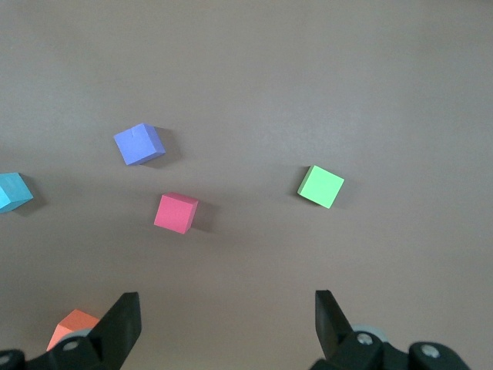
> Is pulling the green block at x=320, y=185 to the right in the photo a way to move it away from the red block at x=78, y=320?
yes
> Which way could the green block at x=320, y=185 slide in the image and risk hitting the pink block at x=177, y=210, left or right?
left
> Would the blue cube at x=139, y=142 get closer to the centre if the camera's view shifted left?
yes
> If a sideways scanning beam hits the pink block at x=177, y=210 after the red block at x=78, y=320, is it travelling toward the left or right?
right
